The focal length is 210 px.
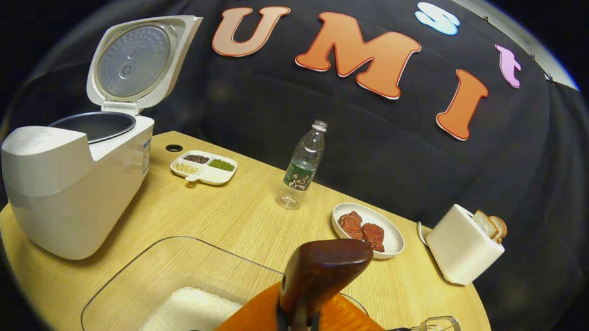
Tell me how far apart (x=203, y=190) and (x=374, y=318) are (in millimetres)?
432

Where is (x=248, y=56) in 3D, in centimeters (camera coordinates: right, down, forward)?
(-16.0, -45.0, 63.4)

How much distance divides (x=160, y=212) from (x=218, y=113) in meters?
0.53

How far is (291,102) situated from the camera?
0.66 metres

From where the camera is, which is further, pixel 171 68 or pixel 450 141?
pixel 450 141

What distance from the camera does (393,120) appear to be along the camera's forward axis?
0.60 m

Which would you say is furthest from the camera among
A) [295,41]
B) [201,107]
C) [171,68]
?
[201,107]

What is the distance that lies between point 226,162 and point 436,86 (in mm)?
736

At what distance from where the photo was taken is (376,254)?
349 millimetres

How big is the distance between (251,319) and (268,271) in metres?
0.20

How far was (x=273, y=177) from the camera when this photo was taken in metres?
0.61

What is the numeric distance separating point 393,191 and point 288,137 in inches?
16.87

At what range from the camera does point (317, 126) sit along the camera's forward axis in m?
0.41

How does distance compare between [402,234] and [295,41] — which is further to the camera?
[295,41]

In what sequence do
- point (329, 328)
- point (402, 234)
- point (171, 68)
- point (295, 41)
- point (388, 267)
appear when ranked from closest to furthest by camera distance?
point (329, 328) < point (171, 68) < point (388, 267) < point (402, 234) < point (295, 41)

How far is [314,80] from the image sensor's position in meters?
0.62

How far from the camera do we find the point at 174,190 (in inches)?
14.96

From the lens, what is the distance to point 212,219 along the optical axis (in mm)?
337

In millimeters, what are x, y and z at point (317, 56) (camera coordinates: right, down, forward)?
(72, -415, 592)

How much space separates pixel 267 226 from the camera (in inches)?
14.59

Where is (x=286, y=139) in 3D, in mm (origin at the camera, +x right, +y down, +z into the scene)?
(-26, -101, 706)

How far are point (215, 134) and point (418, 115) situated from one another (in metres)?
0.73

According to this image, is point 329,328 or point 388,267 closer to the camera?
point 329,328
